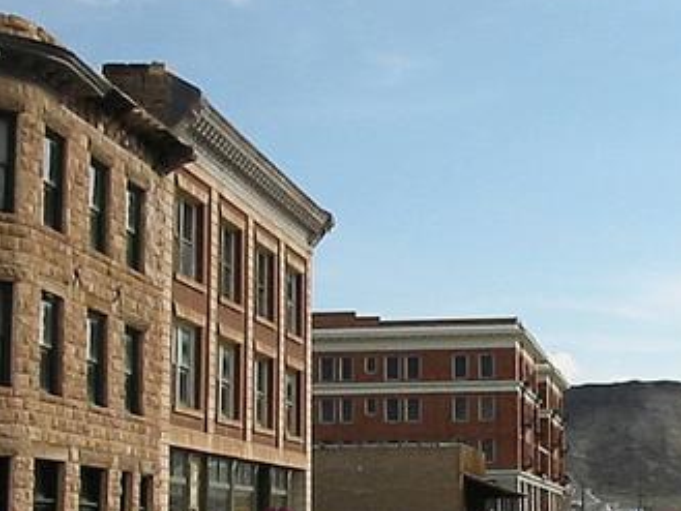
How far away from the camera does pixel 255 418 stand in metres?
47.4

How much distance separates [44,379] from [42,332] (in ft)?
3.13

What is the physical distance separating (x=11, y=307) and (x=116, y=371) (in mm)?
4976

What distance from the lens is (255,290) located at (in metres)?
47.5

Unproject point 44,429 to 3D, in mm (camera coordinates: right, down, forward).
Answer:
(-5693, 3374, 30864)

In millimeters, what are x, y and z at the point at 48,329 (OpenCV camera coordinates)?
(-5786, 1507, 31978)

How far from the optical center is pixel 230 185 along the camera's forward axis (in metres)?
44.4

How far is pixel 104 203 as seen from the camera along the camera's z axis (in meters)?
35.0

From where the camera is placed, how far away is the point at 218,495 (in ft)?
143

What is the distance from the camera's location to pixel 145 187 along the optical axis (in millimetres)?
37317

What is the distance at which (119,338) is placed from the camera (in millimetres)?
35191

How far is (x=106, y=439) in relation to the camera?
34.1m

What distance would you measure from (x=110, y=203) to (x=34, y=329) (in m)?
5.05

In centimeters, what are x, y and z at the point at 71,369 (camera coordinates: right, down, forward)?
(-541, 232, 3230)

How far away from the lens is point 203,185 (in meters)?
41.8

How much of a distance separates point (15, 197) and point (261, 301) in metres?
18.2
